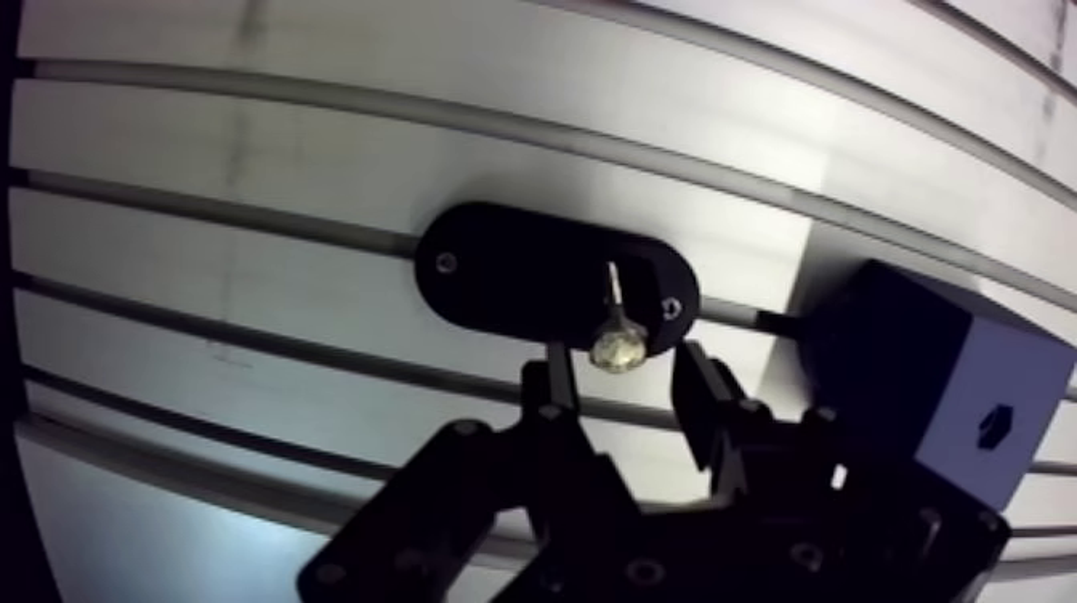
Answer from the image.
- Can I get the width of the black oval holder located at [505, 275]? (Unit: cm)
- 4.4 cm
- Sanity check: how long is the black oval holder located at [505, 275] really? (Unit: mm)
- 105 mm
